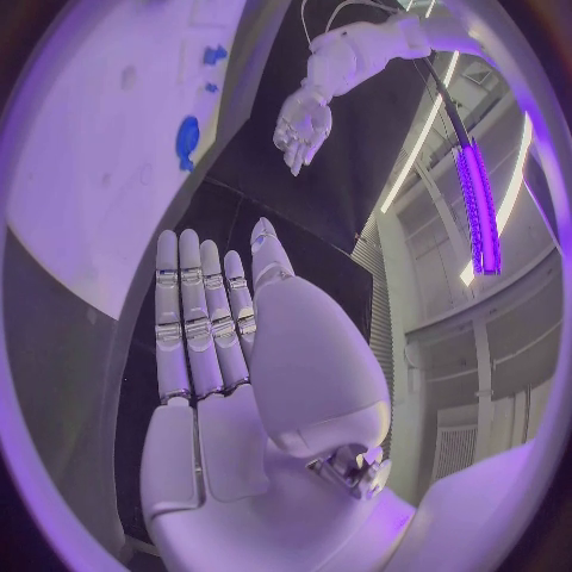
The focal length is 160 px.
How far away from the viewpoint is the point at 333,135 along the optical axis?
2.444 feet

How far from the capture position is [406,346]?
1.474 meters

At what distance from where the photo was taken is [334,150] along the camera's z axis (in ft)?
2.641

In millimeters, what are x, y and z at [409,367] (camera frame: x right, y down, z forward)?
(1464, 744, 1395)

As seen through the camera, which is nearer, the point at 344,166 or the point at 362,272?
the point at 344,166

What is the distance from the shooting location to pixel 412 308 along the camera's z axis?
1.754m

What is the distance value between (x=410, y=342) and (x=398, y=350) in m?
0.360

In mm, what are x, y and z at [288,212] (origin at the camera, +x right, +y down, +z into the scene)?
(61, -413, 1091)

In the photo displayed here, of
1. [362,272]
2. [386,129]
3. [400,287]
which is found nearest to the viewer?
[386,129]

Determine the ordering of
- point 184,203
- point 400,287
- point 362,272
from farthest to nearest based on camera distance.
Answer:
point 400,287, point 362,272, point 184,203

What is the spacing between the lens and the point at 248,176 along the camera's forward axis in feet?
2.981

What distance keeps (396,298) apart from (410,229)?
152.9 cm

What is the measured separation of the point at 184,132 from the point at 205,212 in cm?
73.1

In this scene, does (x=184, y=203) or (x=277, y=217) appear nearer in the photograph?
(x=184, y=203)

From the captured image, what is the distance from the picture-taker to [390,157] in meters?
0.787

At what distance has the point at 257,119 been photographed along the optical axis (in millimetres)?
683

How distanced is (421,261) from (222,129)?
9.667 feet

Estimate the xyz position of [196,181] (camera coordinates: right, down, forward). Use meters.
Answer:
(-0.212, -0.210, 0.342)

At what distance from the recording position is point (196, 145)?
221 millimetres

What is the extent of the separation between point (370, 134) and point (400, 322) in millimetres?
1569

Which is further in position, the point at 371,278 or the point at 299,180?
the point at 371,278

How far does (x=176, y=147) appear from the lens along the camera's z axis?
191 millimetres

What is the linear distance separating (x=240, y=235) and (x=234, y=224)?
0.220ft
